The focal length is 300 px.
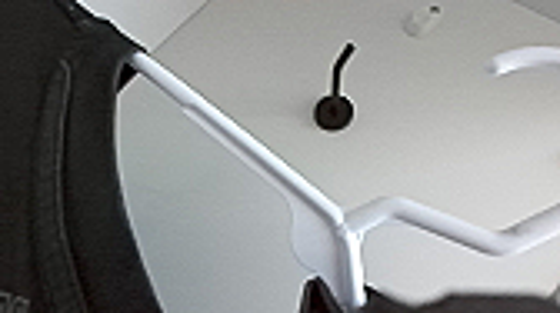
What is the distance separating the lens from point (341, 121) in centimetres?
30.8

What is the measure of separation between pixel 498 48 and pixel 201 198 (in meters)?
0.34

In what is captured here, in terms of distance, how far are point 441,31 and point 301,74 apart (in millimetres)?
156

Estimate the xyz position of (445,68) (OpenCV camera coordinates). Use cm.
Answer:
(17.6, -10.1, 31.0)

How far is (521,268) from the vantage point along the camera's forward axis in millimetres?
260

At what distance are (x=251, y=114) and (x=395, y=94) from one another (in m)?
0.15

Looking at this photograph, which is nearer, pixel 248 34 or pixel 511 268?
pixel 511 268

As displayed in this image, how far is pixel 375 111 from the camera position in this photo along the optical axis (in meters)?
0.31

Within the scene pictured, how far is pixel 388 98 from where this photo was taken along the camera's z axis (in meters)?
0.31

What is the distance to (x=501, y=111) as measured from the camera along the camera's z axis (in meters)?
0.29

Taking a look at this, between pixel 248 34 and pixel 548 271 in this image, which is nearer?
pixel 548 271

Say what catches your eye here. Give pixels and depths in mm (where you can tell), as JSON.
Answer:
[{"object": "hook", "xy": [525, 61], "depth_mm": 295}, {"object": "white hanger", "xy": [251, 154]}, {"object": "black peg", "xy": [335, 108], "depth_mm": 309}]

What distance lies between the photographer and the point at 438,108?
0.30 metres

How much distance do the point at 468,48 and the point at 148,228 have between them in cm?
38.5

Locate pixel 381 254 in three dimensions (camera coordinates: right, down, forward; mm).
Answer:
(99, 84, 279)

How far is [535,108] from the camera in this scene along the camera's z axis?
28.6 cm

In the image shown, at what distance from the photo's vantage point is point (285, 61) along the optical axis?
13.59 inches
